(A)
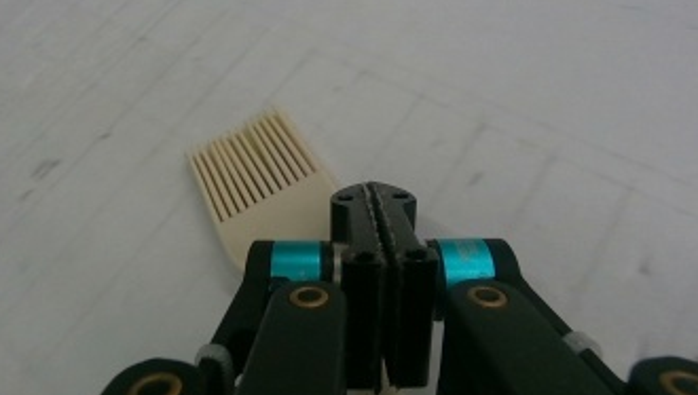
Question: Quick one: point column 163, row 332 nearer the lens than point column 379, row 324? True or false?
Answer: false

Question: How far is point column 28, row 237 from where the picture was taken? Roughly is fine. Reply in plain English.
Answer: The depth is 12 cm.

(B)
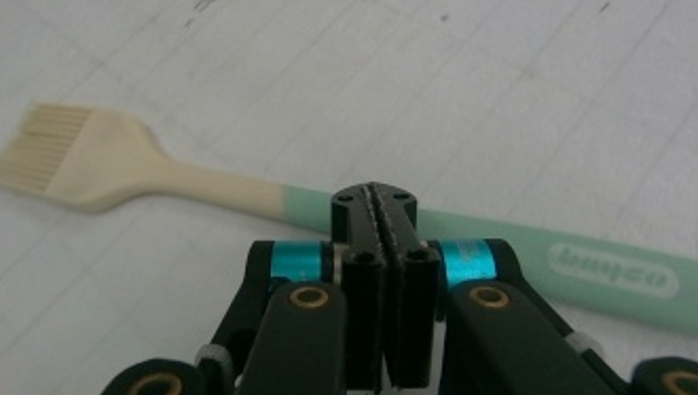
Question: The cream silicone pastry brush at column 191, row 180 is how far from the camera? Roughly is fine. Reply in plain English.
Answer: 13 cm or so.

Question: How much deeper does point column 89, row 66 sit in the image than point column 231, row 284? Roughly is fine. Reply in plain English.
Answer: Looks like 4 cm.

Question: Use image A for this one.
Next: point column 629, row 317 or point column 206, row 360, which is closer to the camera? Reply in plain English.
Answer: point column 206, row 360

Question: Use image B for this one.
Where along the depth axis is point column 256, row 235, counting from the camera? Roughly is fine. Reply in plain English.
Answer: Somewhere near 12 cm.

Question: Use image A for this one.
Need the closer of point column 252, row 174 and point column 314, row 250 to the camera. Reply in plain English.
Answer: The closer one is point column 314, row 250.

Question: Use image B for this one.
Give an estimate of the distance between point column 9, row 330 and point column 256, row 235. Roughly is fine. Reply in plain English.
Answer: About 7 cm apart.

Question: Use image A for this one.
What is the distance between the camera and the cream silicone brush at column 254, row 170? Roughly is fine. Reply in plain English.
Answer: 11 cm, roughly.

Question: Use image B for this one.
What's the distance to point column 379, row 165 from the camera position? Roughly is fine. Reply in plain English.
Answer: Approximately 12 cm.

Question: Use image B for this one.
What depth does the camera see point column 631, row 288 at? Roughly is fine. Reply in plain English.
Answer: It's 10 cm away.

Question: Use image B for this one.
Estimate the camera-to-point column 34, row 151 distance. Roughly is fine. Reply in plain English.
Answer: Estimated at 14 cm.

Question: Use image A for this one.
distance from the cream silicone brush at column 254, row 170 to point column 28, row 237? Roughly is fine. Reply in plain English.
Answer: Roughly 7 cm.

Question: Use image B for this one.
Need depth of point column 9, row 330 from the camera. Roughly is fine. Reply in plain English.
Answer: 11 cm, roughly.

